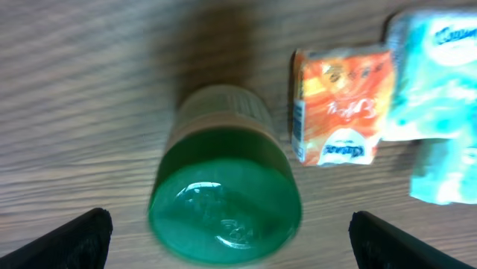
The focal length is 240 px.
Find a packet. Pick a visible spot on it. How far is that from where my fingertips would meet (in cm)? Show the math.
Where the fingertips would meet: at (235, 222), depth ≈ 9.5 cm
Packet: at (343, 75), depth ≈ 13.5 cm
Ahead = object depth - fingertip depth = 13.5 - 9.5 = 4.0 cm
Right of the fingertips ≈ 6.0 cm
Down from the fingertips ≈ -6.7 cm
Total distance = √(ahead² + right² + down²) = √(4.0² + 6.0² + (-6.7)²) = 9.8 cm
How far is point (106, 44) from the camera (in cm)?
14.4
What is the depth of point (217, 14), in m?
0.140
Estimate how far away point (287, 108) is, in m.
0.173
